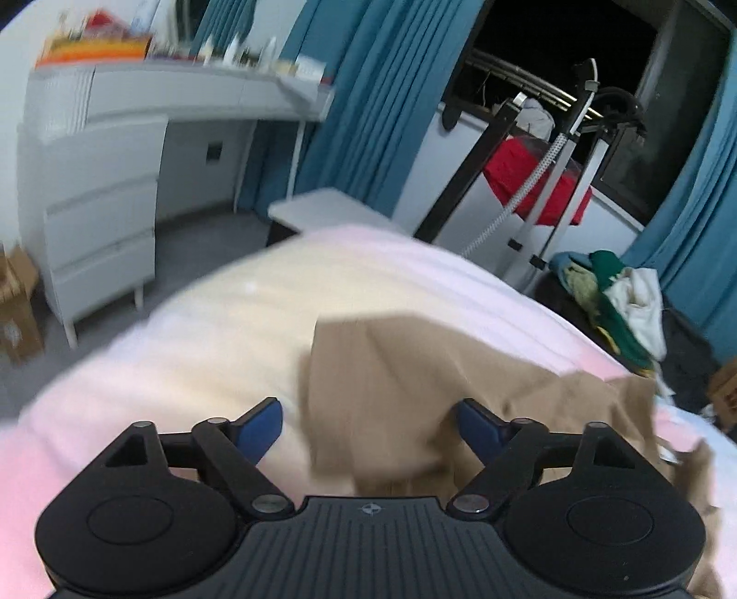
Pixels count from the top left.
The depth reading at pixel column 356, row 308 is 245 millimeters.
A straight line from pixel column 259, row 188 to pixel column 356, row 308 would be 1641 millimeters long.
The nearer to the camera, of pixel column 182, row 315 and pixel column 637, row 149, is pixel column 182, row 315.
